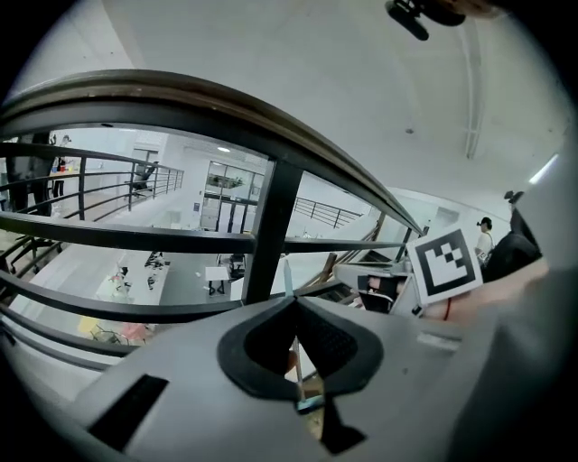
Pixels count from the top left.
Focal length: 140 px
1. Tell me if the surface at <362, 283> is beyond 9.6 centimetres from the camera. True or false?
True.
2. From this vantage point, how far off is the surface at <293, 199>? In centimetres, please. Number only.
25.8
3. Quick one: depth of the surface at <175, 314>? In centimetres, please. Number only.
21.1
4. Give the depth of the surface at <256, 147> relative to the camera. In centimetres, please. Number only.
18.8
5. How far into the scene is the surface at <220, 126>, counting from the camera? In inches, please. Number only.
5.8
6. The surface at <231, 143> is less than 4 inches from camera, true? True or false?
False.
